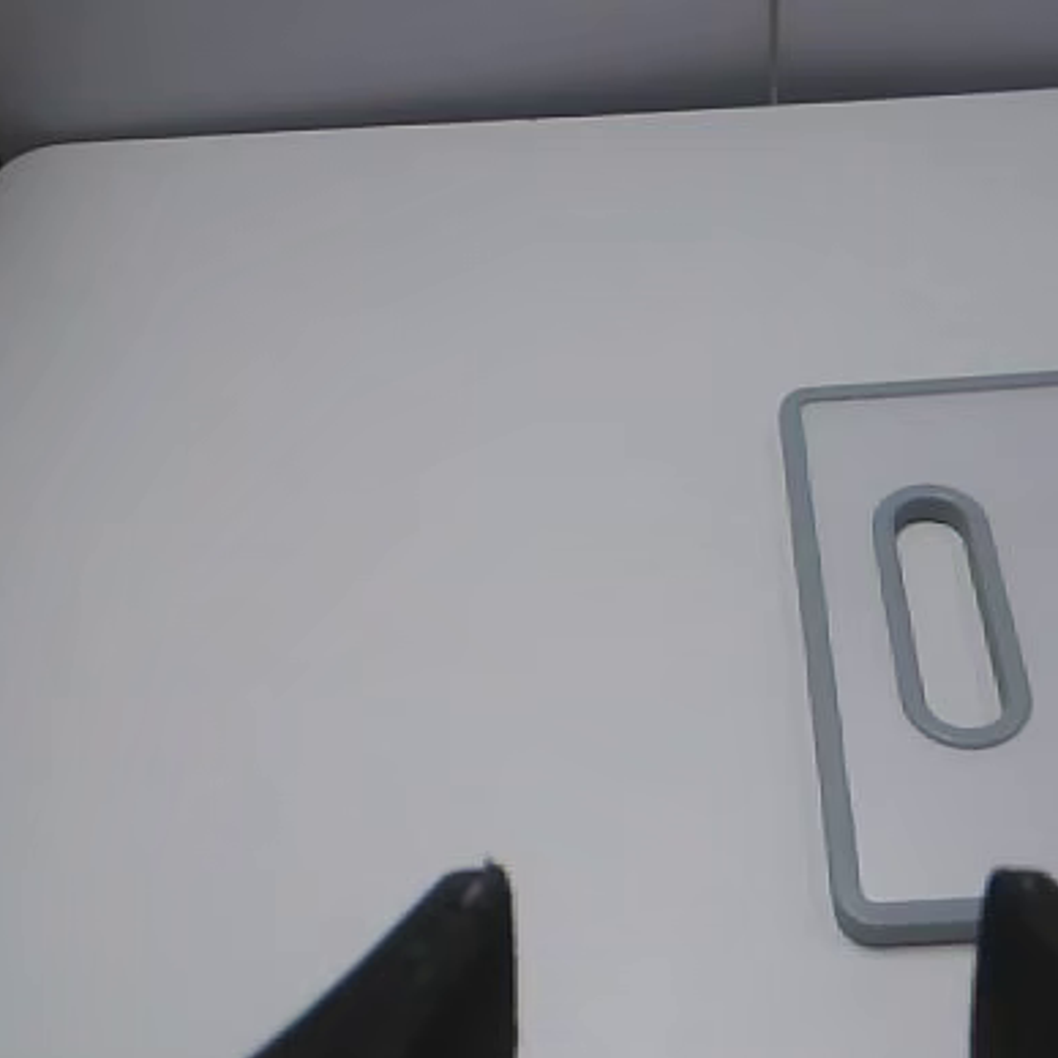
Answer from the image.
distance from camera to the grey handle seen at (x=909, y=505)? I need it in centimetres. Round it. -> Somewhere near 48 centimetres.
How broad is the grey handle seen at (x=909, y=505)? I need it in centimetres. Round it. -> It's about 4 centimetres across.
